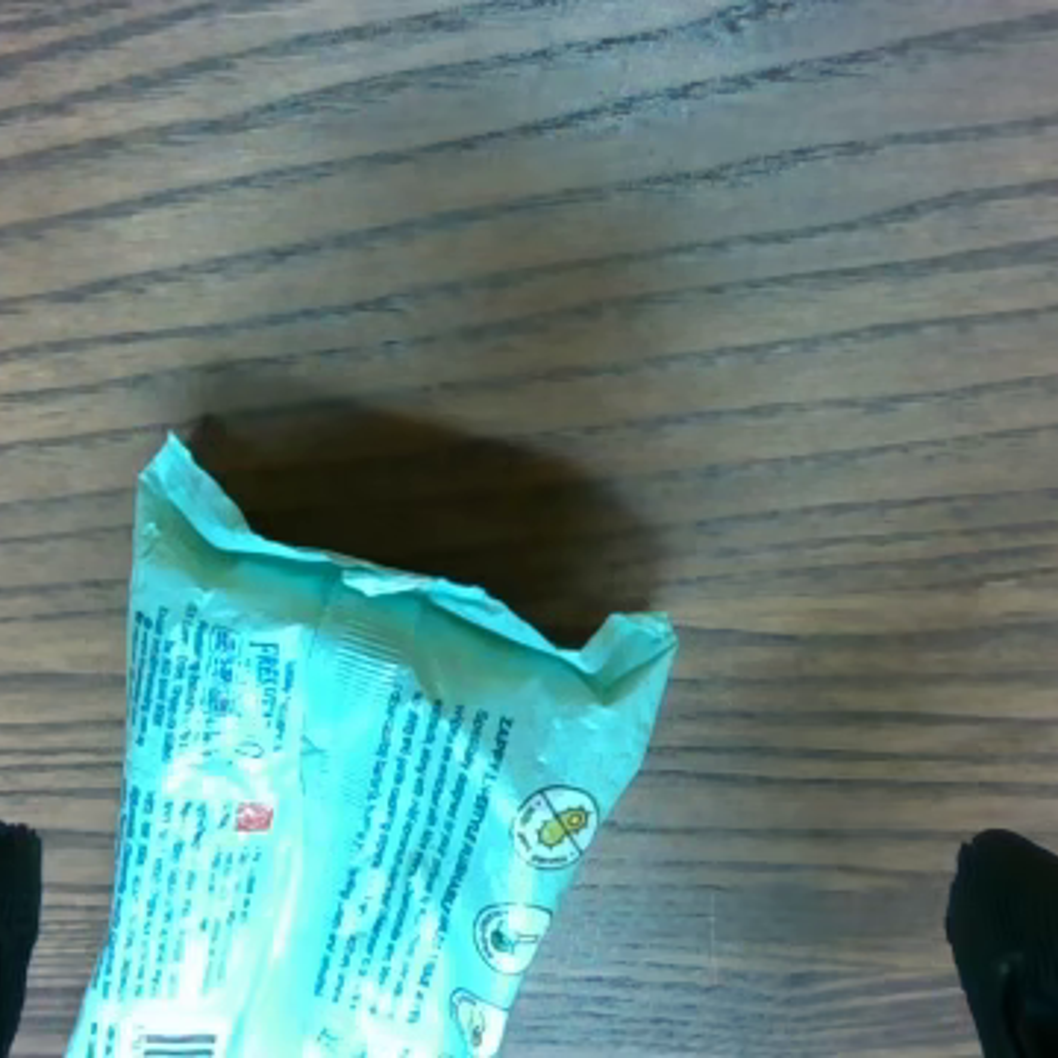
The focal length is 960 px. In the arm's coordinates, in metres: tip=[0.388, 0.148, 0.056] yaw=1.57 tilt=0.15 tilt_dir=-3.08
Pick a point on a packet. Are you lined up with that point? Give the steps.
Packet: at (380, 759)
Going straight down, the gripper lands at: (502, 722)
Gap right in the picture: about -0.016 m
Gap up in the picture: about -0.008 m
Picture right, in the arm's axes = (cos(yaw), sin(yaw)) = (cos(1.57), sin(1.57)) = (0.001, 1.000)
Picture up, in the arm's axes = (-sin(yaw), cos(yaw)) = (-1.000, 0.001)
Move = gap right * picture right + gap up * picture up = -0.016 * (0.001, 1.000) + (-0.008) * (-1.000, 0.001) = (0.008, -0.016) m
Target = tip + move = (0.388, 0.148) + (0.008, -0.016) = (0.396, 0.132) m
Length of the move = sqrt(0.008^2 + (-0.016)^2) = 0.018 m
Lined up (within 0.02 m)? 0.018 < 0.02, so yes
